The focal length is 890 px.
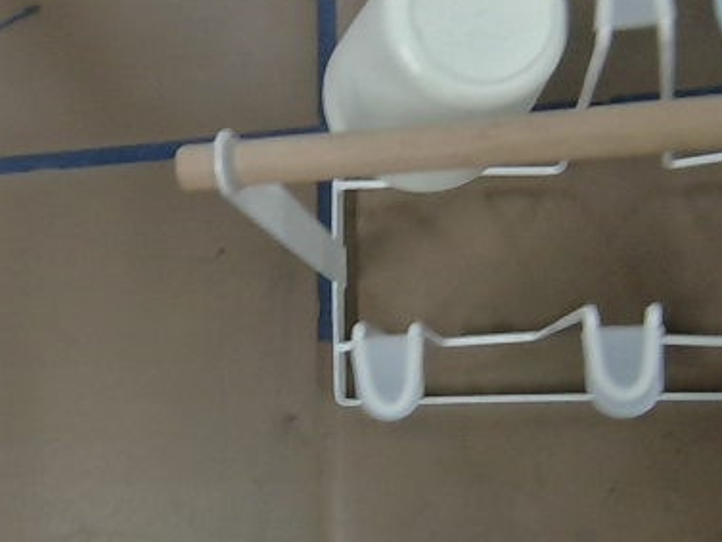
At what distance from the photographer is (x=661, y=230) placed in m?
0.407

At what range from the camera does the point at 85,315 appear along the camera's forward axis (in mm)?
455

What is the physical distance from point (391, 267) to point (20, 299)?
0.656 ft

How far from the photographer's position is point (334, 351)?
424 millimetres

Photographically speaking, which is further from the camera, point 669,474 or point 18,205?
point 18,205

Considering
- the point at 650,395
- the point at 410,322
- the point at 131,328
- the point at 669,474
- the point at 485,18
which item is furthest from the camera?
the point at 131,328

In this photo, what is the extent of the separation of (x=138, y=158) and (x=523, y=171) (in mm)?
197

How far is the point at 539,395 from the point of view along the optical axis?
402 millimetres

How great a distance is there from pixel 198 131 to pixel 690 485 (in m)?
0.288

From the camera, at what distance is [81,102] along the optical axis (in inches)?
18.87

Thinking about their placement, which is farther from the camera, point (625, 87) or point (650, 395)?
point (625, 87)

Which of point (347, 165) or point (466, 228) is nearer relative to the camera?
point (347, 165)

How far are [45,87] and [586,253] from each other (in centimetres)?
29.9

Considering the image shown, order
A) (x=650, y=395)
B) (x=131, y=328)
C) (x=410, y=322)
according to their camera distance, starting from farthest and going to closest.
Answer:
1. (x=131, y=328)
2. (x=410, y=322)
3. (x=650, y=395)

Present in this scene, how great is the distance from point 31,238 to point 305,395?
175mm

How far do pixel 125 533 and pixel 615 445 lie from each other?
23.6 centimetres

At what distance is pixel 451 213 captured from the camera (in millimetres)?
427

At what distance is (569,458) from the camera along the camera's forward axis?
395mm

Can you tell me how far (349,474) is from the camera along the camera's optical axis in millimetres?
412

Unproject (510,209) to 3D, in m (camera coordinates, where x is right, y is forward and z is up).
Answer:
(0.069, 0.422, 0.028)

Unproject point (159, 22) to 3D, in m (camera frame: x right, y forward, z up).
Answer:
(-0.107, 0.479, 0.132)

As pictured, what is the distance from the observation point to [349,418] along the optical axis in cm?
41.7

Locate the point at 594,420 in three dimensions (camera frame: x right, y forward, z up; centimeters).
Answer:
(10.2, 39.6, -6.6)
